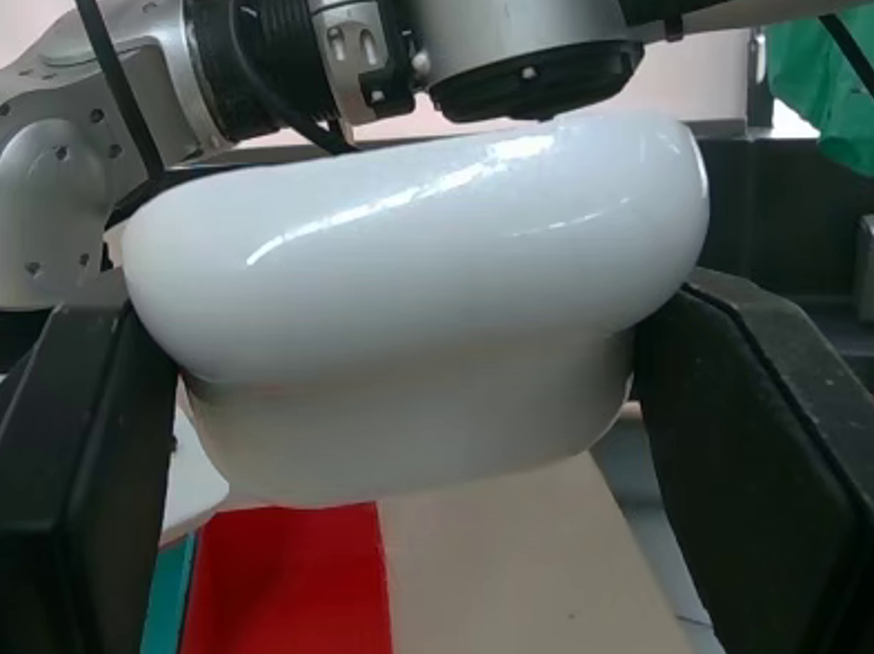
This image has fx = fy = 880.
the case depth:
7.7 cm
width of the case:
4.7 cm
